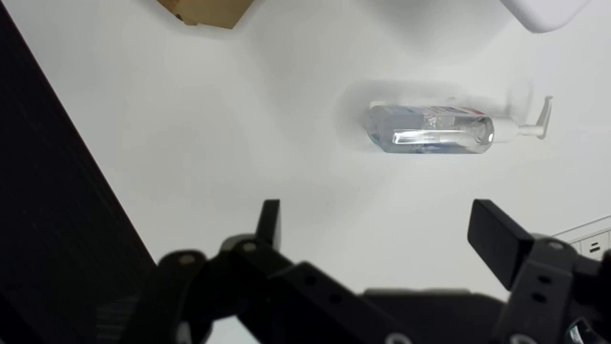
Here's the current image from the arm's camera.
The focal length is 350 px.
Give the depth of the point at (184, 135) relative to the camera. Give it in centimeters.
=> 36.2 cm.
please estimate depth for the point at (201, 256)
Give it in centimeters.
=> 11.1 cm.
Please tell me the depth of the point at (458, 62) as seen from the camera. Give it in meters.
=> 0.358 m.
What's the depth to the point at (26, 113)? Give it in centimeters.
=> 108.7 cm.
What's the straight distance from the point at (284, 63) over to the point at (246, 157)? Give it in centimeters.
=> 10.7 cm.
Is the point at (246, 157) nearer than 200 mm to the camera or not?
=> No.
